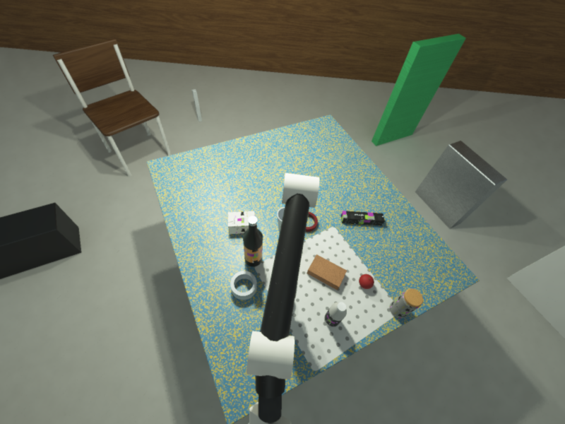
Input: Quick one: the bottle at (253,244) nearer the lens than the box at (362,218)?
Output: Yes
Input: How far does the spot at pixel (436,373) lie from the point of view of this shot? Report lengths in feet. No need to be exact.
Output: 6
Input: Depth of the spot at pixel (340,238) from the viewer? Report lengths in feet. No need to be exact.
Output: 4
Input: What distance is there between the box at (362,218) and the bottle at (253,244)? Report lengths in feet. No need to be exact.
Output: 2
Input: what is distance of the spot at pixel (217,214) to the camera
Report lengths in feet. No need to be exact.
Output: 4
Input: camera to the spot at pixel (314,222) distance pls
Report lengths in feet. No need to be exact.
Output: 4
